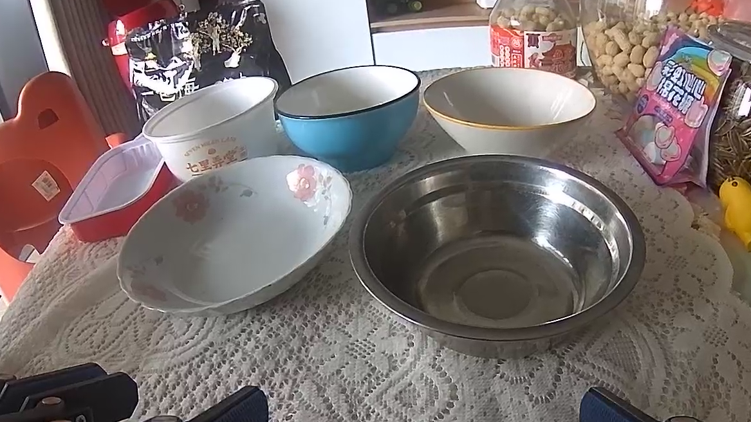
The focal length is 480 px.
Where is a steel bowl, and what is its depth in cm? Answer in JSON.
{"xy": [499, 256], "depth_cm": 32.8}
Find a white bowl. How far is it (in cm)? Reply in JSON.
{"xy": [228, 241], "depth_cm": 37.7}
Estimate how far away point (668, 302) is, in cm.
29.0
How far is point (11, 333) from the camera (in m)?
0.315
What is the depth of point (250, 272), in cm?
34.7
